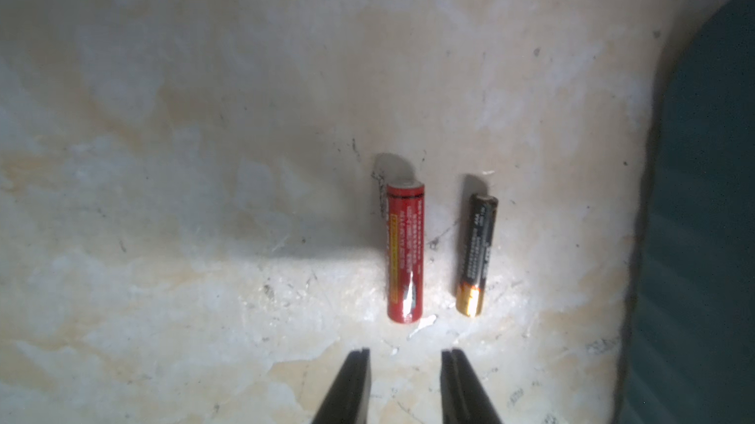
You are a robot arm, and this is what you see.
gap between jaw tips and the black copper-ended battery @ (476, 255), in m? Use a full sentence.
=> The gap between the jaw tips and the black copper-ended battery @ (476, 255) is about 0.041 m.
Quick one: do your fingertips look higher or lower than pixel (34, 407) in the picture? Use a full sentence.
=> In the picture, the fingertips appear higher than pixel (34, 407).
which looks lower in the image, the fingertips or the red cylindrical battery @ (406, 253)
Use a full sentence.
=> In the image, the fingertips appear lower than the red cylindrical battery @ (406, 253).
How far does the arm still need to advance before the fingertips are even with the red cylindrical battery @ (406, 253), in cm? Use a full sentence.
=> For the fingertips to be even with the red cylindrical battery @ (406, 253), the arm must advance 2.8 cm.
